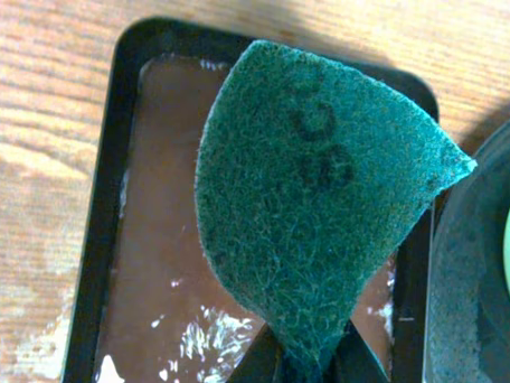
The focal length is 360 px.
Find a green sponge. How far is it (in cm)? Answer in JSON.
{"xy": [329, 160], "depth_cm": 8.0}
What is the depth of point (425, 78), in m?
0.276
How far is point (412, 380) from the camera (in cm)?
21.4
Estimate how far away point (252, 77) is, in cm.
8.7
